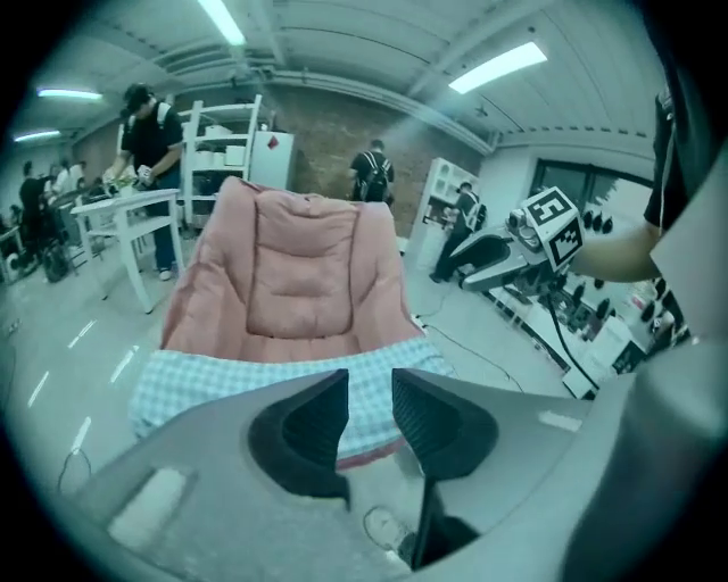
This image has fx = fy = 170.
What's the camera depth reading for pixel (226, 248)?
40 cm
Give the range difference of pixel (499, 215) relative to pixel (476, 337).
87 cm
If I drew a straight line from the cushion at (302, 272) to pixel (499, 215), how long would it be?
327 cm
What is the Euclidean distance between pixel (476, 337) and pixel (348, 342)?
154 cm
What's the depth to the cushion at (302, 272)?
58 cm
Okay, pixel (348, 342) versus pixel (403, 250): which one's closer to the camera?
Pixel (348, 342)
